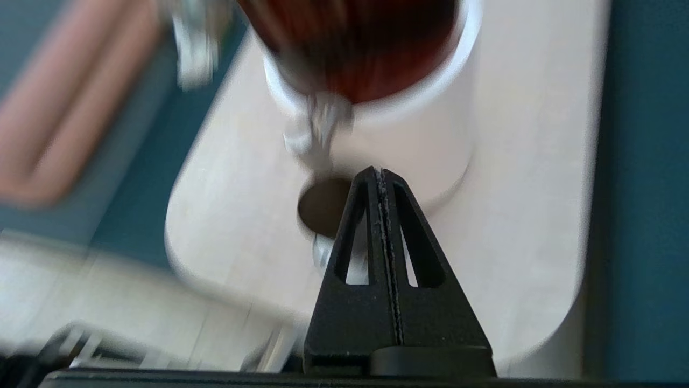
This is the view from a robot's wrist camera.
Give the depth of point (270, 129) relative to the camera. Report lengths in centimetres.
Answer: 63.9 centimetres.
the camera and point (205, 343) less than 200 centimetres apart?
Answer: Yes.
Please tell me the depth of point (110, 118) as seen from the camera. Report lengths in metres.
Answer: 1.093 metres.
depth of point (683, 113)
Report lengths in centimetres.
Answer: 71.0 centimetres.
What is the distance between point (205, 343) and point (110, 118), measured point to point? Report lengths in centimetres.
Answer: 90.8 centimetres.
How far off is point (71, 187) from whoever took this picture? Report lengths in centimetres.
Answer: 101.8 centimetres.
